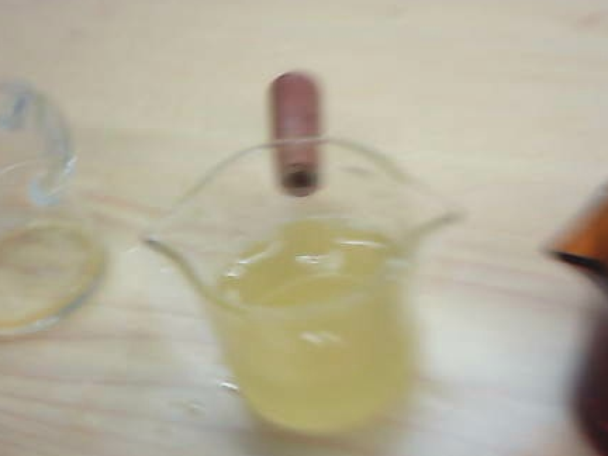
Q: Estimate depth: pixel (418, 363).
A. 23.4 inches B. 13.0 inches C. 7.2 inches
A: C
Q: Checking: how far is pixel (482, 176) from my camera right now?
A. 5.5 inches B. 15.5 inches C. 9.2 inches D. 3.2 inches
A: C
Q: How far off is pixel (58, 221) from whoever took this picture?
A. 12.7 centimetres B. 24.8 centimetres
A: B
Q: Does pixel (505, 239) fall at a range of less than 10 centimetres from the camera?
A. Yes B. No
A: B
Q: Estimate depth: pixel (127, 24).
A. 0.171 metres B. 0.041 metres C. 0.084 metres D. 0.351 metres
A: D
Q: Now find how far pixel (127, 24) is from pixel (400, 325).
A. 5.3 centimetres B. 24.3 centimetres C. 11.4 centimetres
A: B
